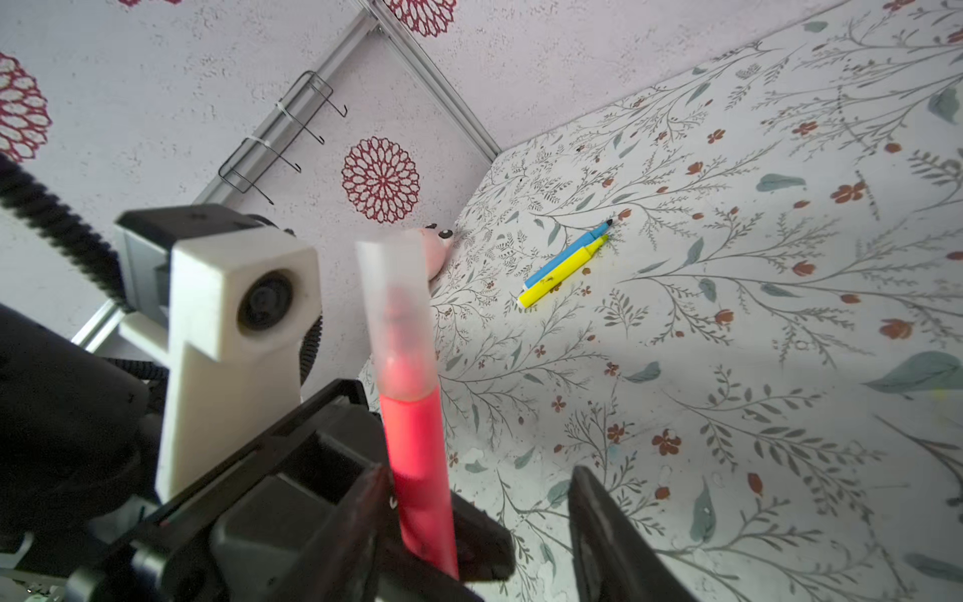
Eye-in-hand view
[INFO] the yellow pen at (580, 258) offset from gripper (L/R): 4.6 in right
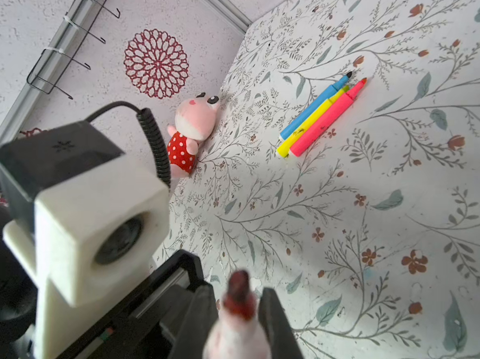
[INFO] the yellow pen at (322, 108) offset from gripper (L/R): 4.3 in right
